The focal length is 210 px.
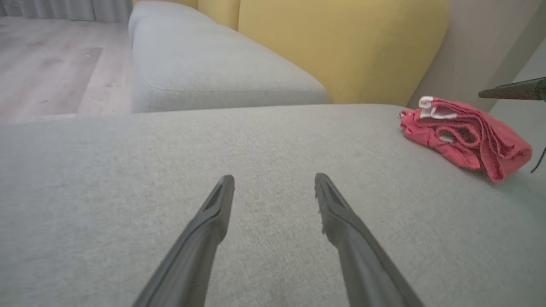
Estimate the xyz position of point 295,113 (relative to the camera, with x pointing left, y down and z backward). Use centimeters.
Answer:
(-3.9, -8.5, -35.8)

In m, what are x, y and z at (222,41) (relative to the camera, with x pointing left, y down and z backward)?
(0.195, -0.469, -0.794)

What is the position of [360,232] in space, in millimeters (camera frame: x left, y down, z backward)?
(-30, 24, -70)

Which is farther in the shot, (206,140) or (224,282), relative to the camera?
(206,140)

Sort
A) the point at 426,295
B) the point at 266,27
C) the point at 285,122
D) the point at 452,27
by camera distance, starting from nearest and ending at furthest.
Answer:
the point at 426,295 < the point at 285,122 < the point at 452,27 < the point at 266,27

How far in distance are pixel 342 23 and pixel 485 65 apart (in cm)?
44.9

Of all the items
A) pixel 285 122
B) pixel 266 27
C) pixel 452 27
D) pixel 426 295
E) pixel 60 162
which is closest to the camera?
pixel 426 295

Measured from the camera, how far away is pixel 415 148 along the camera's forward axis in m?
0.318

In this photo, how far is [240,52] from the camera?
70.2cm

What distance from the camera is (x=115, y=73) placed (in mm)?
1297

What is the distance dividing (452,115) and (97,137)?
0.458m

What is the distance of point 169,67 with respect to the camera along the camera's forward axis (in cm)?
50.6

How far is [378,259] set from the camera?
0.061 metres

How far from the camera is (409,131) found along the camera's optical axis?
0.339 meters

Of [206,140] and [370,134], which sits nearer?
[206,140]

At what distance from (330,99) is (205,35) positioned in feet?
1.853

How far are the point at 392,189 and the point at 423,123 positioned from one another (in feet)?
0.581

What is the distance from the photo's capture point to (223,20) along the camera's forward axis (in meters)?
1.497

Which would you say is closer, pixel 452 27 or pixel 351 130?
pixel 351 130

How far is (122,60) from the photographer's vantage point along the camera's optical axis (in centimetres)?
151.1

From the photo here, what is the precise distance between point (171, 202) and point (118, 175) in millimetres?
58

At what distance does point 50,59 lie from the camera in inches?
51.41

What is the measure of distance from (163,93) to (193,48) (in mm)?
274
